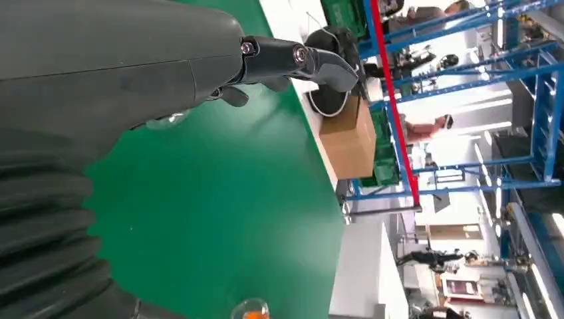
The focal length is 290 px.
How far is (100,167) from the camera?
0.29 meters
